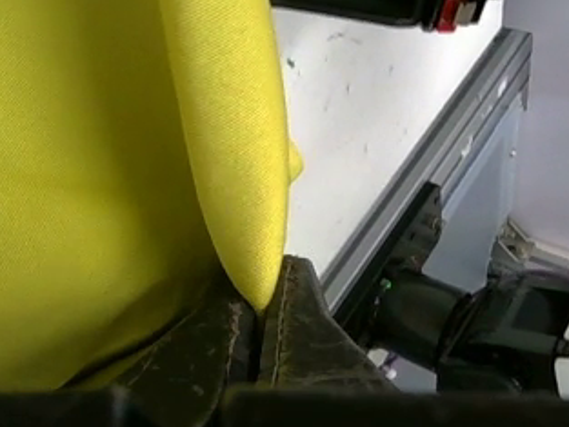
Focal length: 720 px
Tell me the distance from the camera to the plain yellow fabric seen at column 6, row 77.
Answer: about 6.5 in
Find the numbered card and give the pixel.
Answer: no numbered card in view
